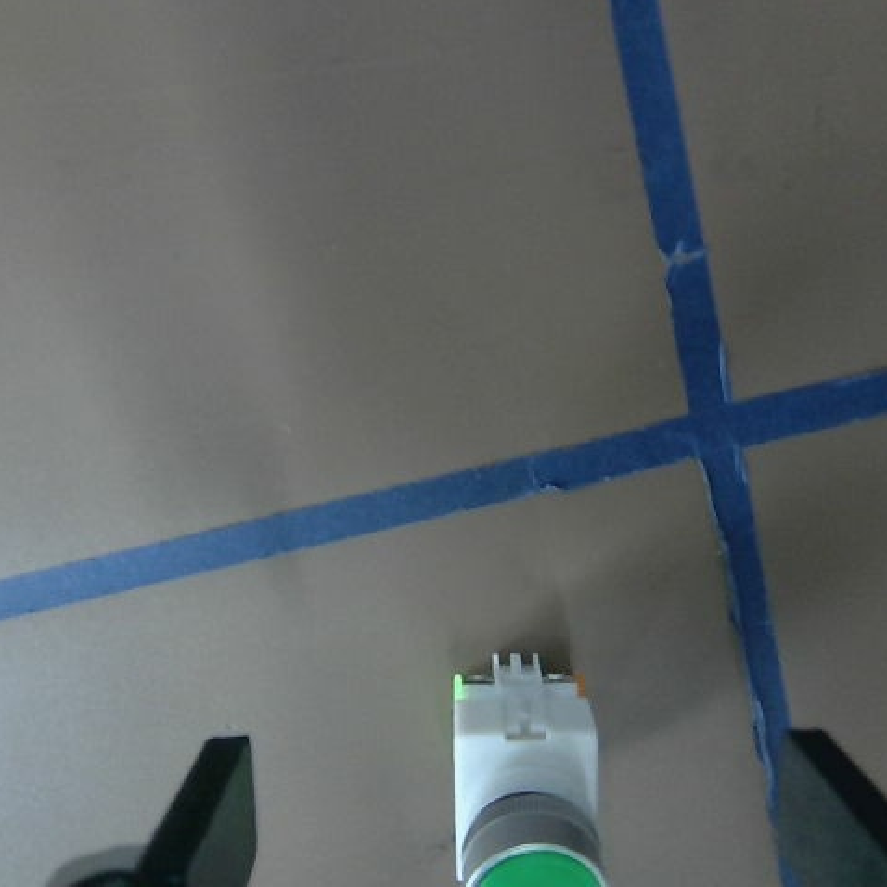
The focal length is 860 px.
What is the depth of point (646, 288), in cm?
18.8
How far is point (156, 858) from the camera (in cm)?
11.0
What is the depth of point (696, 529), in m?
0.201
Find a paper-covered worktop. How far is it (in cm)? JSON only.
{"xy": [212, 275], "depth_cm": 19.0}
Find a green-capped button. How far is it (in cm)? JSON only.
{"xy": [524, 787], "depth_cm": 17.0}
